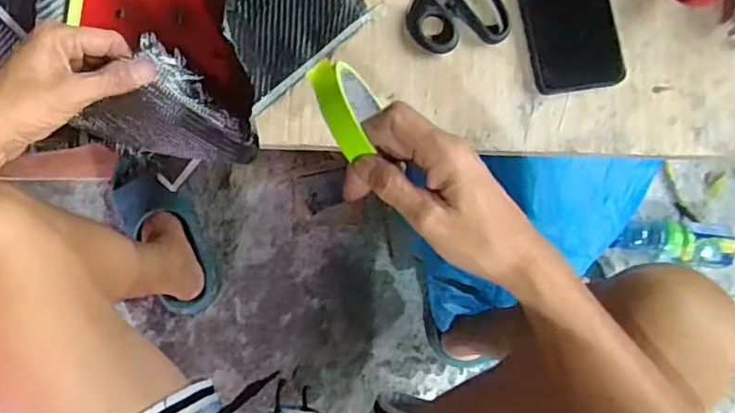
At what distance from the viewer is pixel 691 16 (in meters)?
0.553

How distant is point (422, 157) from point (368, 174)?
36 millimetres

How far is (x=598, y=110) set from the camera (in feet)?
1.765

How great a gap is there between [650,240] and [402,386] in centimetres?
40.5

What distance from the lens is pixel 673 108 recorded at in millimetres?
551

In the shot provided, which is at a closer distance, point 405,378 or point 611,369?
point 611,369

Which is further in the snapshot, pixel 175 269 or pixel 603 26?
pixel 175 269

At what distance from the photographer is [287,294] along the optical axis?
876 mm

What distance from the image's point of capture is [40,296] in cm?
43.9

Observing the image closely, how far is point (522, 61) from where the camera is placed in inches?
21.37

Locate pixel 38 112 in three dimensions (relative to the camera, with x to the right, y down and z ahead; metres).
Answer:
(-0.212, -0.060, 0.357)

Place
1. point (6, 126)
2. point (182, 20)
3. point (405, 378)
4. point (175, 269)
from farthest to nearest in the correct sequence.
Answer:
point (405, 378), point (175, 269), point (182, 20), point (6, 126)

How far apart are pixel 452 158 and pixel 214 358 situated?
24.74 inches

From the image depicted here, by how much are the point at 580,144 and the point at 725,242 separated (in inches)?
17.15

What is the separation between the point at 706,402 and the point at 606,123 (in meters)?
0.238

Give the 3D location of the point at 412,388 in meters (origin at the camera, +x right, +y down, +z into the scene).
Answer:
(0.061, 0.261, 0.863)

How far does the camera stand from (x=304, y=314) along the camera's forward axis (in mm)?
876

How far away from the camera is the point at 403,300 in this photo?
2.898 feet

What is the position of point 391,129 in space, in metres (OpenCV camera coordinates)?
(0.014, -0.049, 0.371)

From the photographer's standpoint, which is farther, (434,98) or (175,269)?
(175,269)

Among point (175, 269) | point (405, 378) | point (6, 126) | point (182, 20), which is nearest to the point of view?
point (6, 126)

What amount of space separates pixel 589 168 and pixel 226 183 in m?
0.516

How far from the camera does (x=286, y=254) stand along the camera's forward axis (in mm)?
883
